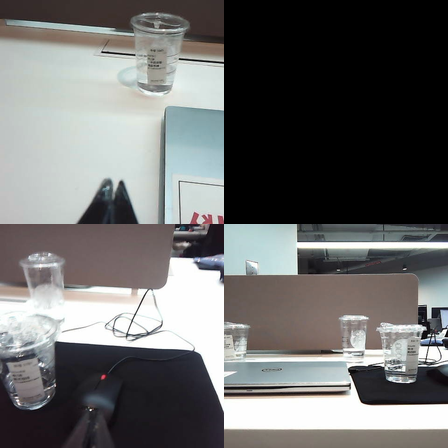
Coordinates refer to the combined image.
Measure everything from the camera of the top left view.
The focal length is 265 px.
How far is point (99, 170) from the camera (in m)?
0.308
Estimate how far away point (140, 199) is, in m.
0.276
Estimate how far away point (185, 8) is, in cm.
66.3
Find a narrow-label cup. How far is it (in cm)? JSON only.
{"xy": [158, 52], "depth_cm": 41.5}
